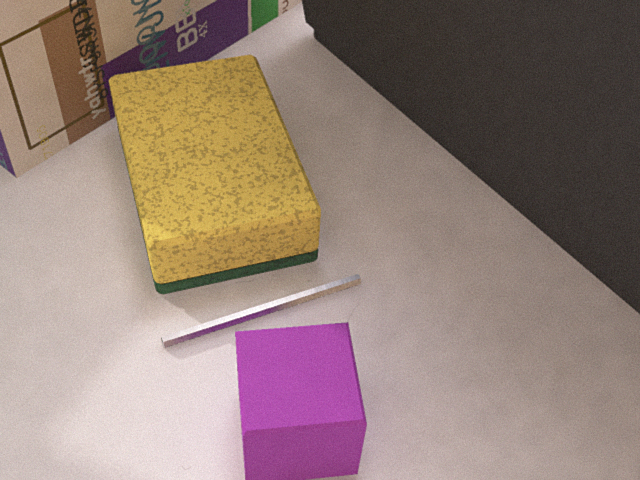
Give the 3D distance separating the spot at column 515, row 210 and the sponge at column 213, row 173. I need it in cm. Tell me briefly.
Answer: Roughly 13.3 cm in a straight line.
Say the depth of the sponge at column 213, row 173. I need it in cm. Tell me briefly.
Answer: That's 32.0 cm.
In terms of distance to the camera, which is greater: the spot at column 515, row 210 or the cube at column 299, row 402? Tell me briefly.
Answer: The more distant is the spot at column 515, row 210.
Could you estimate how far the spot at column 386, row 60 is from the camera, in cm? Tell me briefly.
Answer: I'd estimate 37.5 cm.
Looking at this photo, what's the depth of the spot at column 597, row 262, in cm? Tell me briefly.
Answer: That's 32.6 cm.
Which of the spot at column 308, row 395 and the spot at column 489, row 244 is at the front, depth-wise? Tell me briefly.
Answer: The spot at column 308, row 395 is the nearer one.
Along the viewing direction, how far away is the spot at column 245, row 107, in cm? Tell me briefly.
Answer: It's 34.6 cm away.
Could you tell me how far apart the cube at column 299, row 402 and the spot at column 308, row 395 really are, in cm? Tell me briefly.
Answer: About 0.4 cm.
